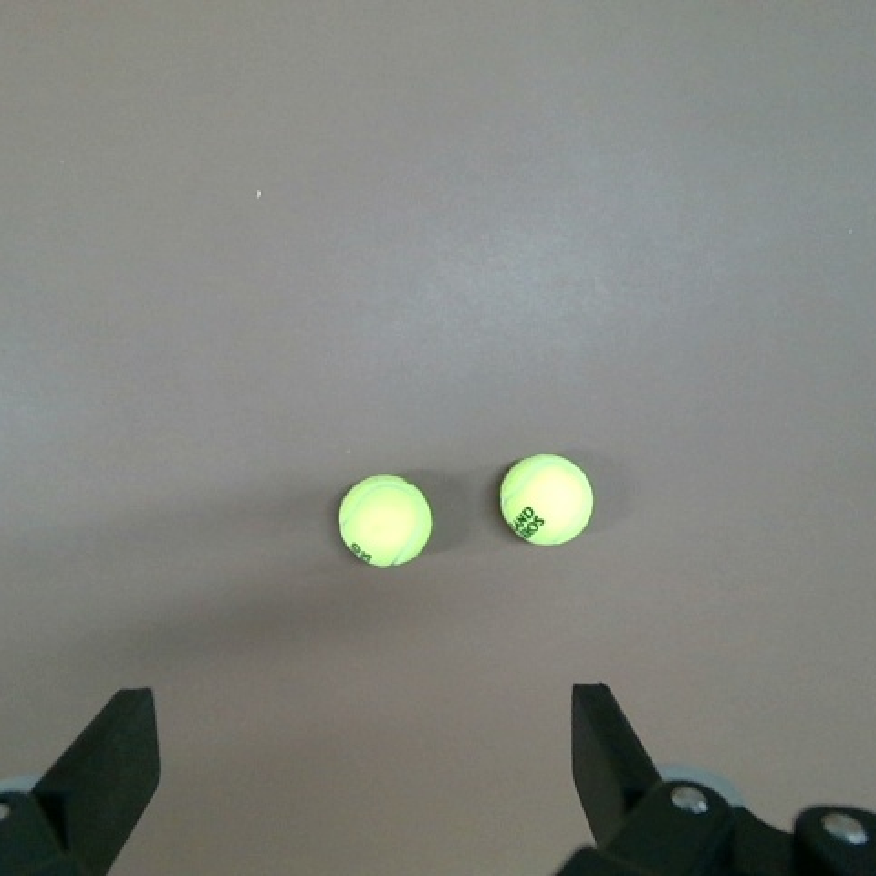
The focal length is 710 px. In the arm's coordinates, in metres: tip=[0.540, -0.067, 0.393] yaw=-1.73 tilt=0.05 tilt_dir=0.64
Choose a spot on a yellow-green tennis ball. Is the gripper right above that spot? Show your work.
Yellow-green tennis ball: pixel (384, 515)
Going straight down, the gripper lands at: (409, 482)
Gap right in the image: about -0.017 m
Gap up in the image: about -0.021 m
Image right, in the arm's axes = (cos(yaw), sin(yaw)) = (cos(-1.73), sin(-1.73)) = (-0.159, -0.987)
Image up, in the arm's axes = (-sin(yaw), cos(yaw)) = (0.987, -0.159)
Move = gap right * image right + gap up * image up = -0.017 * (-0.159, -0.987) + (-0.021) * (0.987, -0.159) = (-0.018, 0.020) m
New position = tip + move = (0.540, -0.067) + (-0.018, 0.020) = (0.522, -0.047) m
Length of the move = sqrt((-0.018)^2 + 0.020^2) = 0.027 m
Lined up (within 0.02 m)? 0.027 >= 0.02, so no
